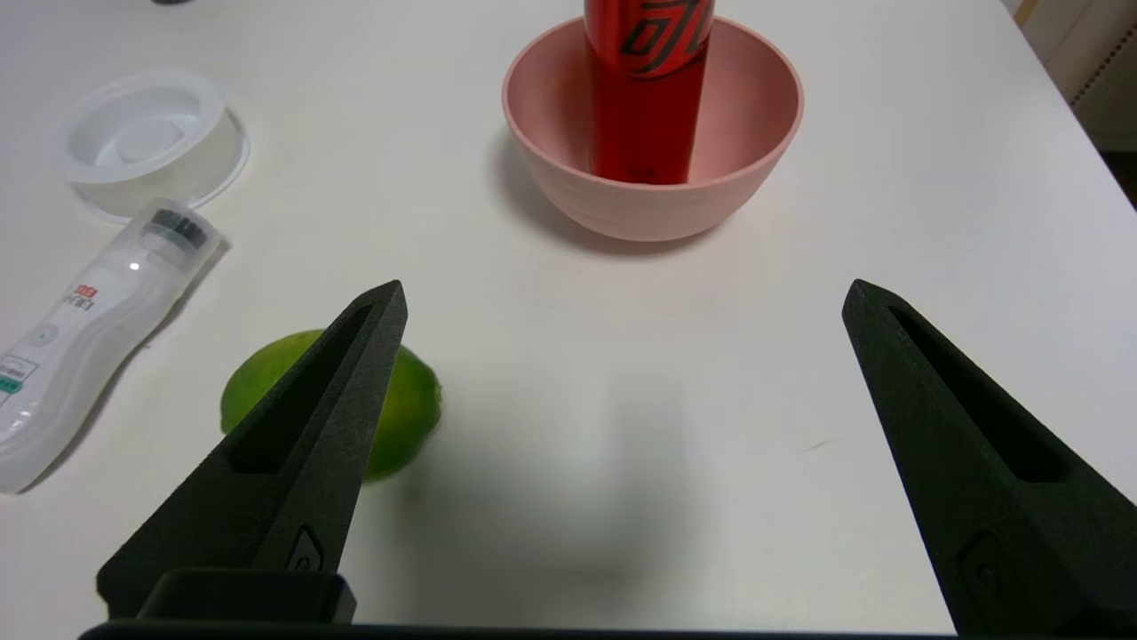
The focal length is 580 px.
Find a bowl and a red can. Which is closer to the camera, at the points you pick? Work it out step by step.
Bowl: pixel (751, 108), depth: about 32.4 cm
Red can: pixel (649, 34), depth: about 24.7 cm
Depths: 24.7 < 32.4
Answer: red can
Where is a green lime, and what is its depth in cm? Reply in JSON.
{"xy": [412, 405], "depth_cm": 23.0}
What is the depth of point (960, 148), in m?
0.37
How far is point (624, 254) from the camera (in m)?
0.33
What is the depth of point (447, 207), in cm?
35.2
